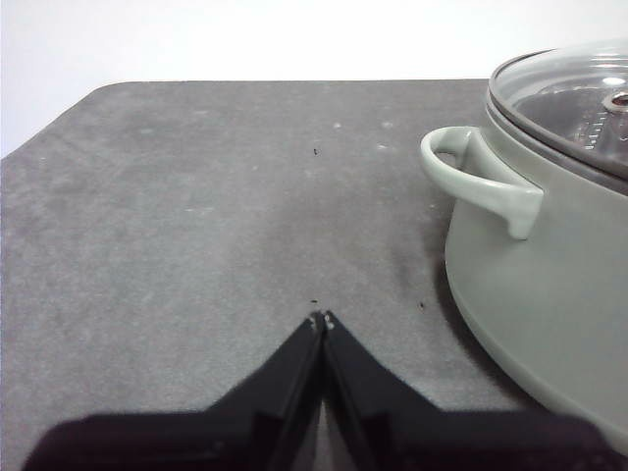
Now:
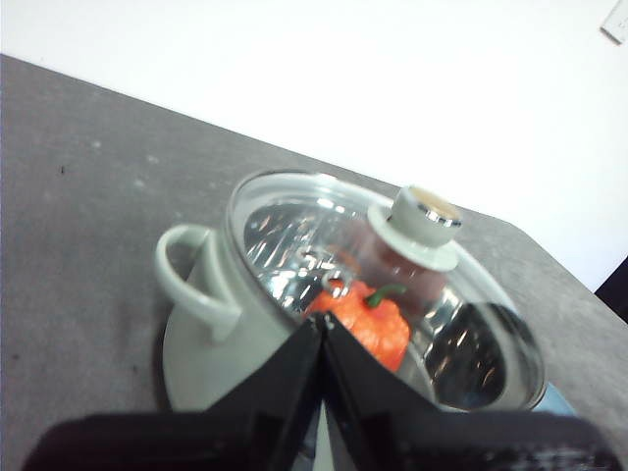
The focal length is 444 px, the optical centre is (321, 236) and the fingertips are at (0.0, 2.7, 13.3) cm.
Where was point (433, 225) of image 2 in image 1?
out of view
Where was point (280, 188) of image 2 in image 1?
[551, 74]
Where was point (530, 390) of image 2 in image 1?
out of view
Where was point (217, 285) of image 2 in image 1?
[500, 172]
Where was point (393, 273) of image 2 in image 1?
out of view
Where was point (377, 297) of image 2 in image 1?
out of view
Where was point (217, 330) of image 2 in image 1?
[515, 220]
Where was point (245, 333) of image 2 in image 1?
[557, 215]
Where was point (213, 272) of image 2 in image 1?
[491, 161]
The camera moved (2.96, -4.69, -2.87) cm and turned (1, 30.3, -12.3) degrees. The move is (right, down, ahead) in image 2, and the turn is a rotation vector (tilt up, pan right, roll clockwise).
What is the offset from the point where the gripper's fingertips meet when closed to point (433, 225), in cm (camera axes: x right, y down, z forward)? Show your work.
Same point in image 1: out of view, so can't triangulate
Depth ≈ 27.5 cm
Right of the camera = (x - centre x) * depth / focal length = (433 - 321) * 27.5 / 444 = 6.9 cm
Down from the camera = (y - centre y) * depth / focal length = (225 - 236) * 27.5 / 444 = -0.7 cm
Offset = (right, down, depth) - fingertips = (6.9, -0.7, 27.5) - (0.0, 2.7, 13.3) = (6.9, -3.4, 14.2) cm
Between the fingers? no
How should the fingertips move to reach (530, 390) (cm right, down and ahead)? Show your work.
Same point in image 1: out of view, so can't triangulate
Depth ≈ 27.8 cm
Right of the camera = (x - centre x) * depth / focal length = (530 - 321) * 27.8 / 444 = 13.1 cm
Down from the camera = (y - centre y) * depth / focal length = (390 - 236) * 27.8 / 444 = 9.6 cm
Offset = (right, down, depth) - fingertips = (13.1, 9.6, 27.8) - (0.0, 2.7, 13.3) = (13.1, 6.9, 14.5) cm
Between the fingers? no
